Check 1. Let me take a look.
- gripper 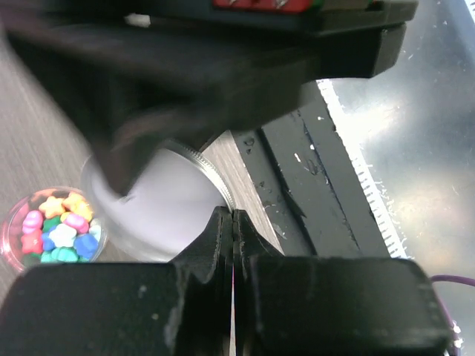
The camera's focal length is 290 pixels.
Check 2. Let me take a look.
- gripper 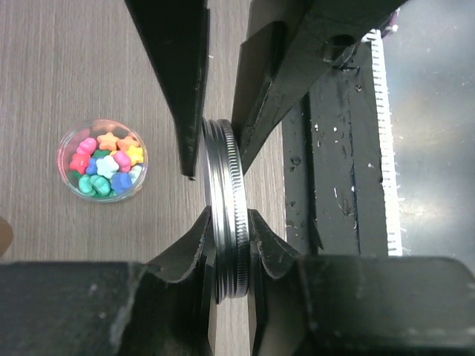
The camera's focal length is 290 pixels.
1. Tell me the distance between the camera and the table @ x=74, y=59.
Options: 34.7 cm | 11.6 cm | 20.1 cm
34.7 cm
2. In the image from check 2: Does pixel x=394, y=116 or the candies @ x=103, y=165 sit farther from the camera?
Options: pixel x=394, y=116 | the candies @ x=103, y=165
pixel x=394, y=116
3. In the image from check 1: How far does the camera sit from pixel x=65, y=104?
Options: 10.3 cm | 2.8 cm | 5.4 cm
10.3 cm
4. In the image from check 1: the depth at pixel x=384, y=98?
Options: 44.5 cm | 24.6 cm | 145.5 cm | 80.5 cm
44.5 cm
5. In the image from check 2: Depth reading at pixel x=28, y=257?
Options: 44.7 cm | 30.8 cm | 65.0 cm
30.8 cm
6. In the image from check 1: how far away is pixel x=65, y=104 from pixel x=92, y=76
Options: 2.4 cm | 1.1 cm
2.4 cm
